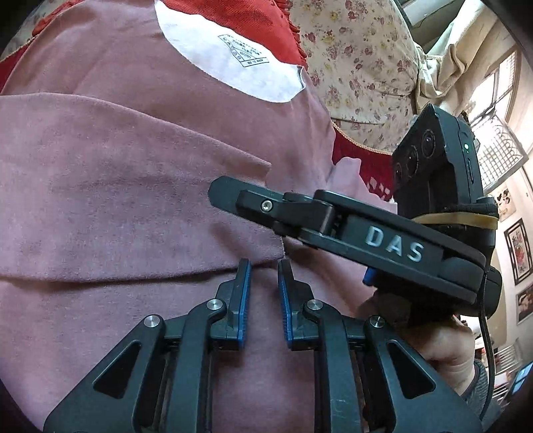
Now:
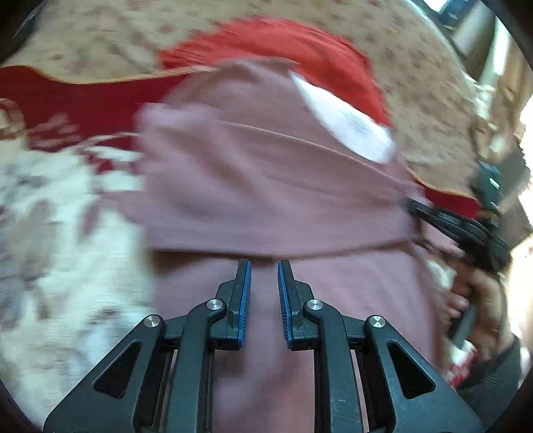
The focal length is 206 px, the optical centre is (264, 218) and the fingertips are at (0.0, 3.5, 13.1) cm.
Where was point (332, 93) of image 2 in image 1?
[215, 22]
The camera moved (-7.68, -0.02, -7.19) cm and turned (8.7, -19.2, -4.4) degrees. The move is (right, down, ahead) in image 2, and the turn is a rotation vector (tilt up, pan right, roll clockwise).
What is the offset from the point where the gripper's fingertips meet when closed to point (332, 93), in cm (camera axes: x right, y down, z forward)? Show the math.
Match in image 1: (215, 22)
Lens distortion: too large to triangulate
Depth by eye ≈ 22.3 cm
Right of the camera ≈ 8.9 cm
Down from the camera ≈ -16.3 cm
Offset = (right, down, depth) - fingertips = (8.9, -16.3, 22.3) - (0.0, 3.5, 13.1) = (8.9, -19.8, 9.2) cm
Would the fingertips close on that exact spot? no
